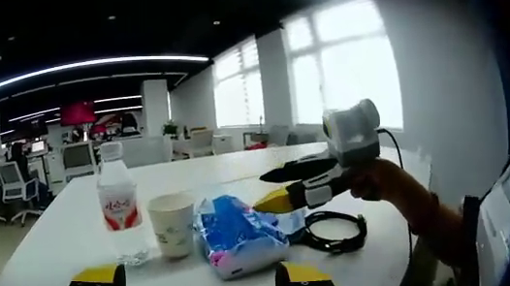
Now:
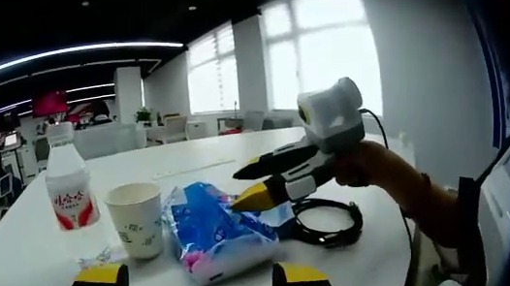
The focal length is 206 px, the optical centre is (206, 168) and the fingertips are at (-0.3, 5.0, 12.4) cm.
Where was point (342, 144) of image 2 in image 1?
[359, 159]
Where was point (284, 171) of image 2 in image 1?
[305, 179]
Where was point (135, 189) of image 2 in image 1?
[172, 199]
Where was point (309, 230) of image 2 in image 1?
[318, 238]
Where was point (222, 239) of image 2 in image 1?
[242, 240]
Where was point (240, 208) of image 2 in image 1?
[262, 211]
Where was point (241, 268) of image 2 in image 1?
[258, 265]
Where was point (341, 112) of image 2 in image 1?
[360, 131]
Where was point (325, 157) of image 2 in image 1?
[342, 170]
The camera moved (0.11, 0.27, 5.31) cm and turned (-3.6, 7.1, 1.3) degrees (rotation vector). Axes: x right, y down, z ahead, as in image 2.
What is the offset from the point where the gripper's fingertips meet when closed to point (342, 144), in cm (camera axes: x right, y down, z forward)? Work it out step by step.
Match in image 1: (359, 159)
Lens distortion: too large to triangulate
Depth by eye: about 19.4 cm
Right of the camera: about 15.3 cm
Down from the camera: about -2.7 cm
From the fingertips = (right, down, depth) - fingertips = (15.3, -2.7, 19.4) - (-0.3, 5.0, 12.4) = (15.6, -7.7, 7.0) cm
Would closing now pinch that exact spot? no
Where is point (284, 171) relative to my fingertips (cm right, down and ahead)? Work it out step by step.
Match in image 1: (305, 179)
Lens distortion: too large to triangulate
Depth by eye: about 28.3 cm
Right of the camera: about 11.3 cm
Down from the camera: about 0.4 cm
From the fingertips = (right, down, depth) - fingertips = (11.3, 0.4, 28.3) - (-0.3, 5.0, 12.4) = (11.6, -4.6, 15.9) cm
Would closing now pinch that exact spot? no
